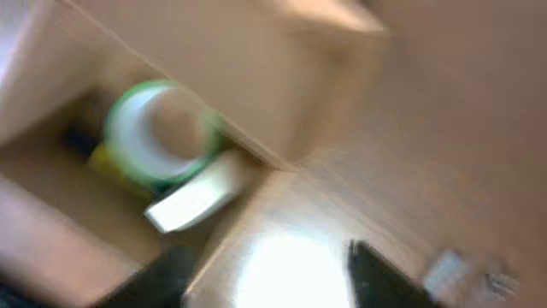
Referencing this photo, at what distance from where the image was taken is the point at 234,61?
0.704 feet

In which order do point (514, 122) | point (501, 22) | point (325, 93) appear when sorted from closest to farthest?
point (325, 93) < point (501, 22) < point (514, 122)

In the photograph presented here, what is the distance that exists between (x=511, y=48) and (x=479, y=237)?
0.695 feet

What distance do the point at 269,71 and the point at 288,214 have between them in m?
0.17

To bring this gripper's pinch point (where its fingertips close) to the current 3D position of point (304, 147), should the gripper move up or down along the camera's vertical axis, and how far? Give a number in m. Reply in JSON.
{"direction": "up", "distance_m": 0.039}

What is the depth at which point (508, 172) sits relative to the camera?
308mm

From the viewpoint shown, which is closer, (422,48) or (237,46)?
(237,46)

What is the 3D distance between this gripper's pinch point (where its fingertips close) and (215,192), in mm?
135

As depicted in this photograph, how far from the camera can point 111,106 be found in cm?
28.1

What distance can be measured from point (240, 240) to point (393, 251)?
0.18m

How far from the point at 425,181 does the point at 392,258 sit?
0.10 m

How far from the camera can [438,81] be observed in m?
0.28

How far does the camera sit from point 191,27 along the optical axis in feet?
0.68

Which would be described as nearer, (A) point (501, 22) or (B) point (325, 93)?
(B) point (325, 93)

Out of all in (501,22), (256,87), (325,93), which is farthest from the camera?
(501,22)

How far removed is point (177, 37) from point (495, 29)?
301 millimetres

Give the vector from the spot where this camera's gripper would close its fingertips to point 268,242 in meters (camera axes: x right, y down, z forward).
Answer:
(-0.002, 0.069, 0.230)

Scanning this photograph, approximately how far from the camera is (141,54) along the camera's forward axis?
18.5cm

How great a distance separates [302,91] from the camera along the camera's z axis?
9.10 inches

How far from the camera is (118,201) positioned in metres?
0.27

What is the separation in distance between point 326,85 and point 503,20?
195 millimetres

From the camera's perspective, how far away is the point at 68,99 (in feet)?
0.85

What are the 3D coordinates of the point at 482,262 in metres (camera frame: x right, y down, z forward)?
(0.258, 0.133, 0.335)

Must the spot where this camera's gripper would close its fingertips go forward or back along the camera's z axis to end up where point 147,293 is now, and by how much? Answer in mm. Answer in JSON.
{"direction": "back", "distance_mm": 33}

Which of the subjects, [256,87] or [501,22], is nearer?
[256,87]

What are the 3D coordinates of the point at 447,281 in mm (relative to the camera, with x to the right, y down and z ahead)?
(219, 158, 341)

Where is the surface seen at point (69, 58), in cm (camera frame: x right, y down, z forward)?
(-16.5, -7.8, 22.5)
